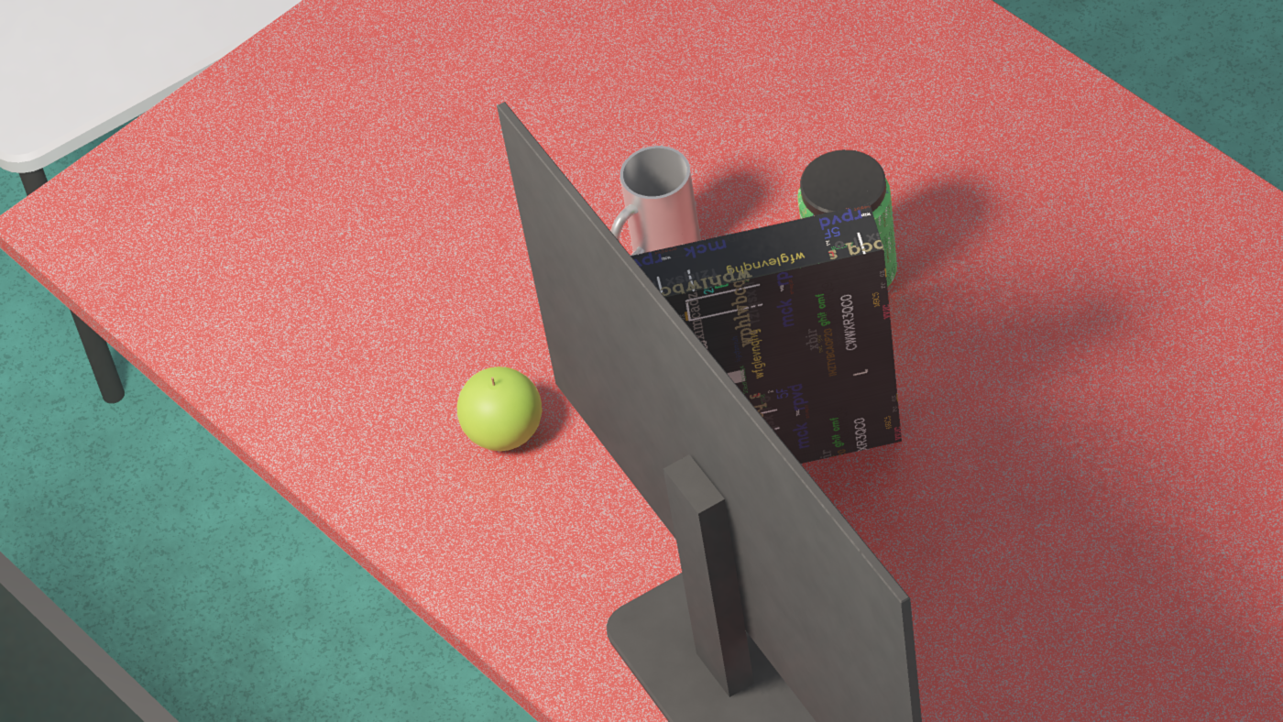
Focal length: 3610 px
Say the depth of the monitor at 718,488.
approximately 2.91 metres
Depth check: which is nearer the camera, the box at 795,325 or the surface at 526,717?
the box at 795,325
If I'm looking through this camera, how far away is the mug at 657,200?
approximately 3.33 metres
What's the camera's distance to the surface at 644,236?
approximately 3.38 metres
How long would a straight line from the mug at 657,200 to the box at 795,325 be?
approximately 0.28 metres
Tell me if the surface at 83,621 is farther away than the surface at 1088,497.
yep
